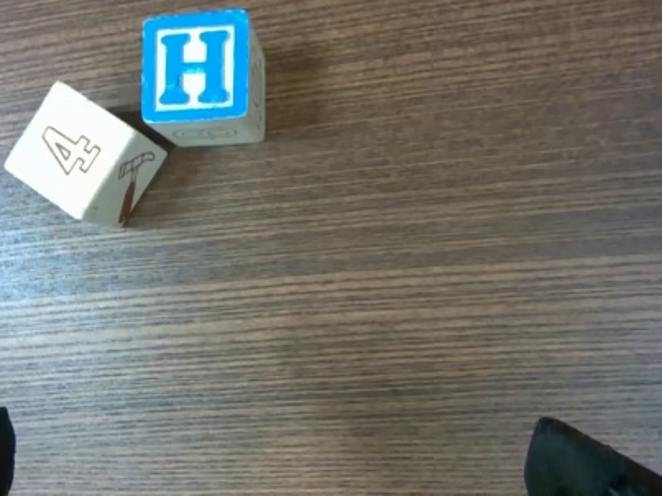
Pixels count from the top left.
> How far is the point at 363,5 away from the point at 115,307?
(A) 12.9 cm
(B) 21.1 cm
A
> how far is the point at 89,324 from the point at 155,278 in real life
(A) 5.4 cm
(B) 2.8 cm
B
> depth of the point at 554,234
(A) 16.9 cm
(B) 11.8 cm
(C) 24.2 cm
A
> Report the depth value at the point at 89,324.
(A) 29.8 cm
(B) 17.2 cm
B
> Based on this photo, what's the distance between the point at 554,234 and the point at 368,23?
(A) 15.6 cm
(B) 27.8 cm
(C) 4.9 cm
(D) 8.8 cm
D
